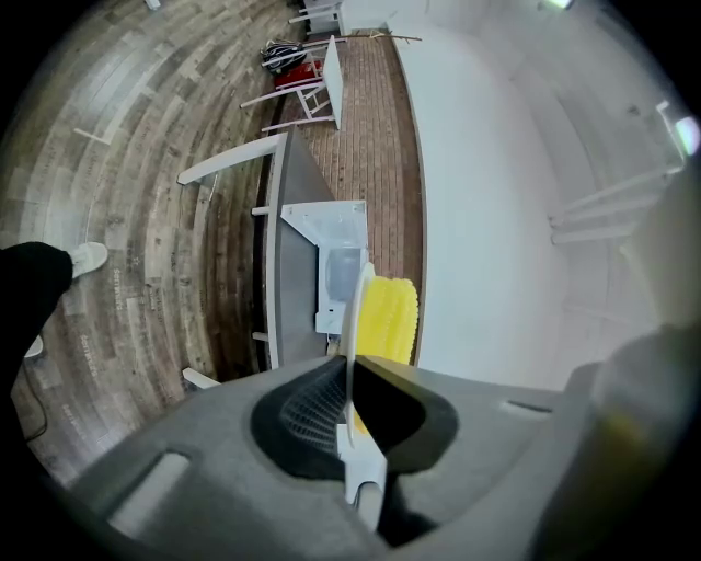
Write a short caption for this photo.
Gripper holding a plate near a table
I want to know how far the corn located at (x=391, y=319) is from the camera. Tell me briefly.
127 mm or so.
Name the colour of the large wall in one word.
White
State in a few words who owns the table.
Can't tell from the photo
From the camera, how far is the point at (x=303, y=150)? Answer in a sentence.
The depth is 575 mm.
